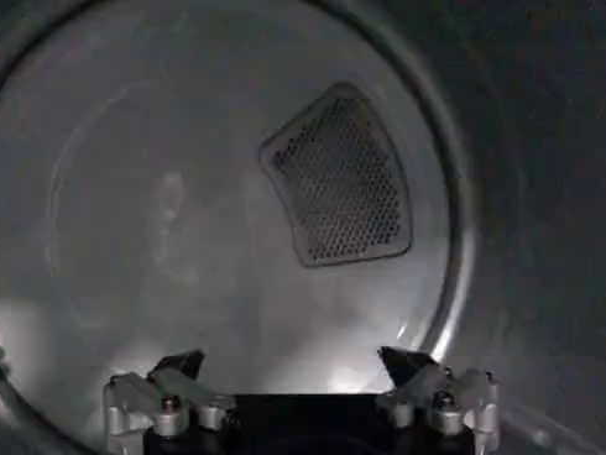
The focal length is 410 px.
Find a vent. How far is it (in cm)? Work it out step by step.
Position in the image: (341, 176)
Opposite edges: (308, 108), (370, 260)
Apparent span = sqrt((370 - 308)^2 + (260 - 108)^2) = 164 px
True span ≈ 22.5 cm
Depth = focal length * true span / apparent span = 410 * 22.5 / 164 = 56.2 cm
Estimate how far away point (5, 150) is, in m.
0.47
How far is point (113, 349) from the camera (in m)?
0.53
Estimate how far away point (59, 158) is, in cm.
49.1
